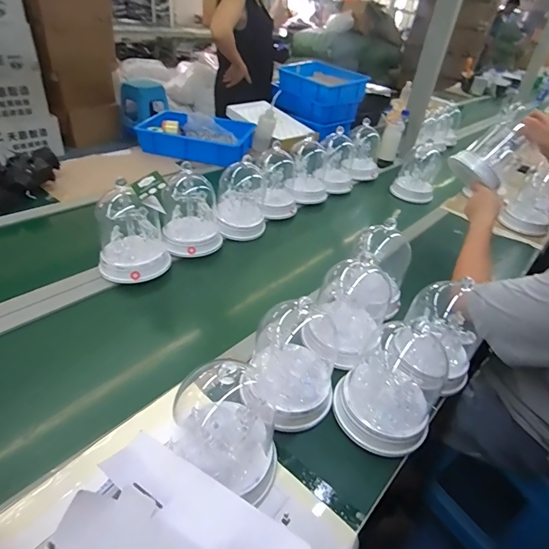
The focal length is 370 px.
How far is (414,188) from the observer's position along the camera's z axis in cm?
138.3

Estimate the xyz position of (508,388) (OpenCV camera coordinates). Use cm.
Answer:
(54.0, 26.4, 86.0)

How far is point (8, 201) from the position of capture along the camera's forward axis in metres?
1.021

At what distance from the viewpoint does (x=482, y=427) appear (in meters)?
0.864

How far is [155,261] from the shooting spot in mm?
832

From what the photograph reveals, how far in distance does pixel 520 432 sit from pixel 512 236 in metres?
0.625

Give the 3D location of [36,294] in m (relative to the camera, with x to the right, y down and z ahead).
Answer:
(-0.484, 0.040, 0.757)

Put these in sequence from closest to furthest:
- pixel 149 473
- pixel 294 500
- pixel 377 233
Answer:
1. pixel 149 473
2. pixel 294 500
3. pixel 377 233

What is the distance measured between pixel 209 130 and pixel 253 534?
1488 millimetres

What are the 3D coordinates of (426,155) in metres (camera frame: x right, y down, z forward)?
(0.537, -0.419, 1.315)

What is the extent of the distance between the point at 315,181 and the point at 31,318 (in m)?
0.900

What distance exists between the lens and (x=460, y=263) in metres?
0.898

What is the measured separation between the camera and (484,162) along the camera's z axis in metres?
0.971

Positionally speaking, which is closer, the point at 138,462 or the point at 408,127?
the point at 138,462

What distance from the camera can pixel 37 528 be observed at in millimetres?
440

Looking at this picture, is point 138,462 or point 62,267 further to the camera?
point 62,267

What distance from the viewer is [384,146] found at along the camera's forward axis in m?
1.548

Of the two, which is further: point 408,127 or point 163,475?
point 408,127

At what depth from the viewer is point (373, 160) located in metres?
1.462

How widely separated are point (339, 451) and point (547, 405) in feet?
1.731

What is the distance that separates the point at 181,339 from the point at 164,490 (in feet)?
1.623

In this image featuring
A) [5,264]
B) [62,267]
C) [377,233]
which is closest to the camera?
[377,233]

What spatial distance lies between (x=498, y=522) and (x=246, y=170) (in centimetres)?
107.9
